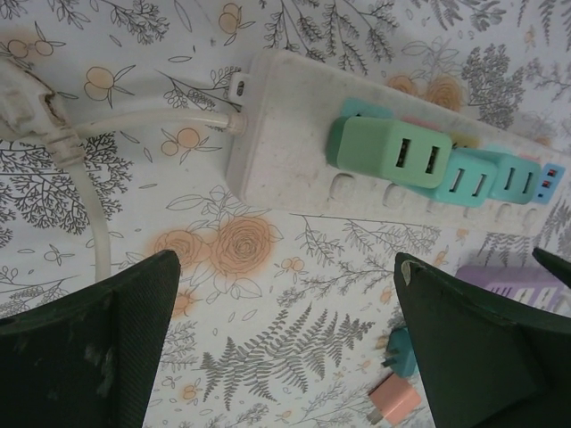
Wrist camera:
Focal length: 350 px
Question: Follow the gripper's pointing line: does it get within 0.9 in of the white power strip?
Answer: No

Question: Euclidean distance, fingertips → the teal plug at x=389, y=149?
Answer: 2.5 in

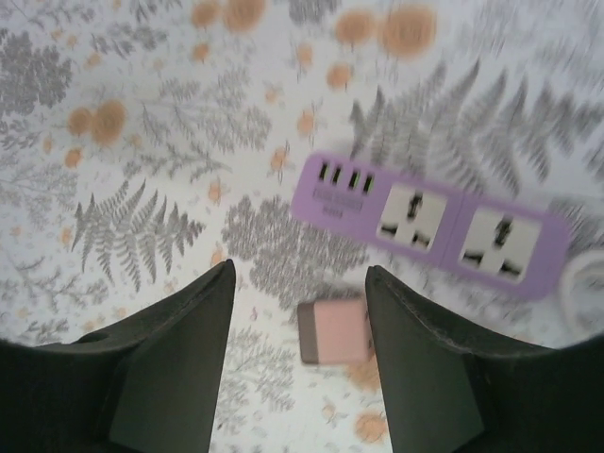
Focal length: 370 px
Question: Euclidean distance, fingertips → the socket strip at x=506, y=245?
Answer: 4.9 in

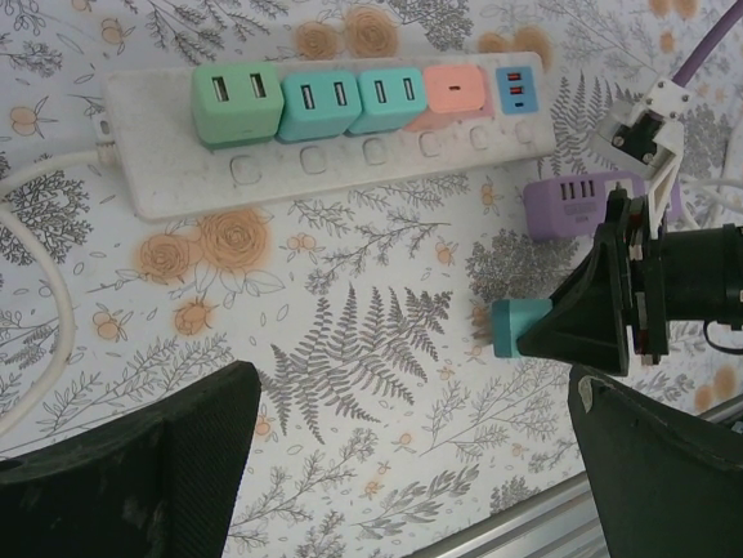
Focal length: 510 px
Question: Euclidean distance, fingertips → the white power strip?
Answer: 7.8 in

